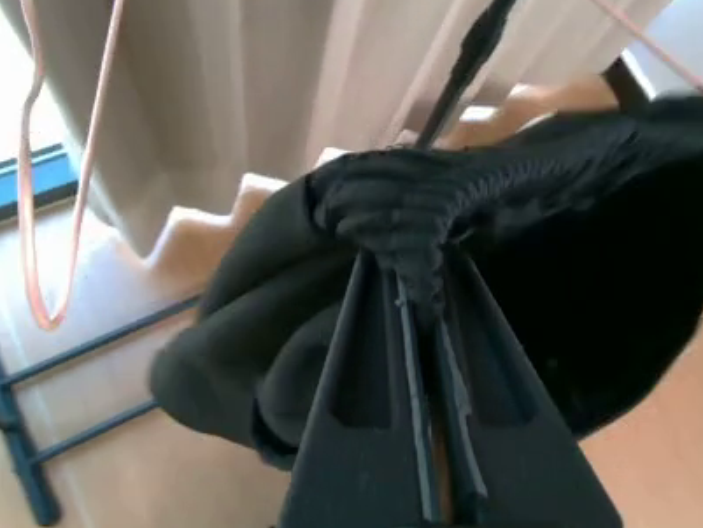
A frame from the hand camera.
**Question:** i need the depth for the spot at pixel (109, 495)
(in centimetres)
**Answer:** 112.7

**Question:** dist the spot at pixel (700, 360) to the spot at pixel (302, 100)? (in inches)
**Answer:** 49.7

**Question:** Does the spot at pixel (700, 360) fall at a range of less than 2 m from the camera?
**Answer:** yes

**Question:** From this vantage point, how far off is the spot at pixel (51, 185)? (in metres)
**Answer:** 1.186

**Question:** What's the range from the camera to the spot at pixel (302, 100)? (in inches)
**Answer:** 40.7

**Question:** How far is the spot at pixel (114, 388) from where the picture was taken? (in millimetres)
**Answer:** 1186

